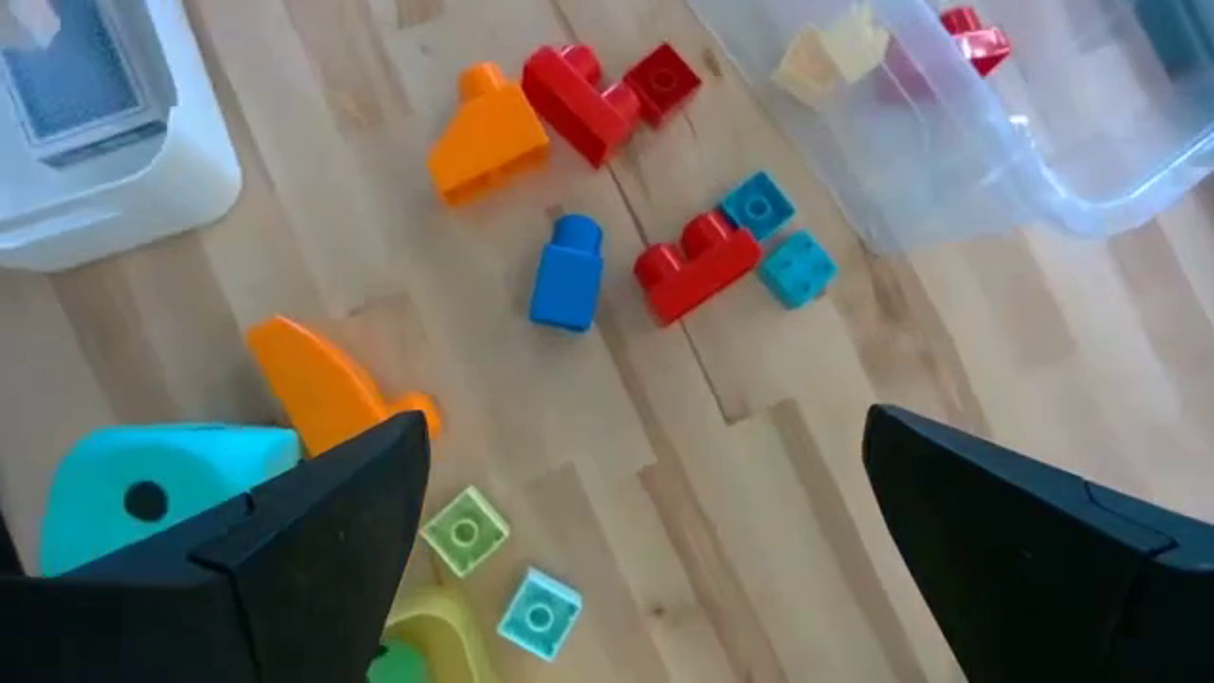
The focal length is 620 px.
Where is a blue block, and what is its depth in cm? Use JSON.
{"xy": [562, 296], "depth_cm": 31.7}
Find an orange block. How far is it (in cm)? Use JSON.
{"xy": [323, 386], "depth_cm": 30.3}
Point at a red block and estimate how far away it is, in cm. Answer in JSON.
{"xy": [685, 277], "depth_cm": 32.3}
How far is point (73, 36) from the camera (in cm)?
31.5
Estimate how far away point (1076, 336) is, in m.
0.372
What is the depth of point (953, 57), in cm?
21.8
